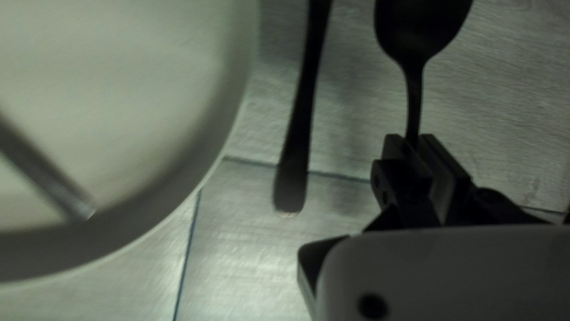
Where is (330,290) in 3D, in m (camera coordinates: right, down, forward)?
(0.011, 0.030, 0.074)

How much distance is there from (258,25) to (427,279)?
143 millimetres

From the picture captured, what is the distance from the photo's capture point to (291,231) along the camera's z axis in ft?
0.717

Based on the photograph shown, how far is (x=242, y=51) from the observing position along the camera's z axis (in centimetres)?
17.2

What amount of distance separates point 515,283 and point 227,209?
0.522 feet

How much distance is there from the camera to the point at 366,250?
80mm

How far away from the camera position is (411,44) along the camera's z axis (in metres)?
0.143

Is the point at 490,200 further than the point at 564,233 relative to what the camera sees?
Yes

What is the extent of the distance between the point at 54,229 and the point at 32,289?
0.157 feet

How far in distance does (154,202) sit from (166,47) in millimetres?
84

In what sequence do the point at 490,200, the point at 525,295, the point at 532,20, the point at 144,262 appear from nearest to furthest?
the point at 525,295, the point at 490,200, the point at 144,262, the point at 532,20

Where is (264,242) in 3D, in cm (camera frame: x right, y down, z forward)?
(-1.2, 5.7, 21.6)

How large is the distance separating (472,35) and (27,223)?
0.959ft

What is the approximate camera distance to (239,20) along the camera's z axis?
0.172 meters

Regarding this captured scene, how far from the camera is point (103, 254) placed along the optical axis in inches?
6.44

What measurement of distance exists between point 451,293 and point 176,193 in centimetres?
14.0

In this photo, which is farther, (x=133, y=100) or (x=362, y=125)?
(x=362, y=125)

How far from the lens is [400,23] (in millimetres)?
140

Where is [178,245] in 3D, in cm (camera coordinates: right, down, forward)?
(-6.5, 5.4, 20.2)

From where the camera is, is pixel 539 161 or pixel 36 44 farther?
pixel 539 161

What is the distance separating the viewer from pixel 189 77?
17.6cm

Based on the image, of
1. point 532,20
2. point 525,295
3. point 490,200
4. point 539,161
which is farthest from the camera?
point 539,161

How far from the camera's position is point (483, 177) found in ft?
0.805
